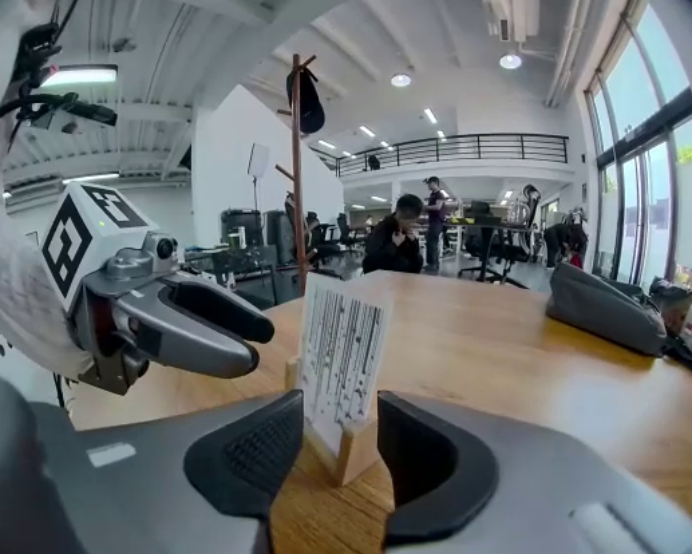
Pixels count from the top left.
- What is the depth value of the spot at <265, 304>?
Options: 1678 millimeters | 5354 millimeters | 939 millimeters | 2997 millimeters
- 1678 millimeters
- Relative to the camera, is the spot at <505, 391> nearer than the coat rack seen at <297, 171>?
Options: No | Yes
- Yes
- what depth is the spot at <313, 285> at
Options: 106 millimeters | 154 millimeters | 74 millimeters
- 154 millimeters
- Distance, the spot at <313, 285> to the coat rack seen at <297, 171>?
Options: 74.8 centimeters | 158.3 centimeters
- 74.8 centimeters
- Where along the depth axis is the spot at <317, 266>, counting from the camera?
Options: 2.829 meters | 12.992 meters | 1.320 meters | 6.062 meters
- 2.829 meters
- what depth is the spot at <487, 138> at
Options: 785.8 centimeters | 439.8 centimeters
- 439.8 centimeters
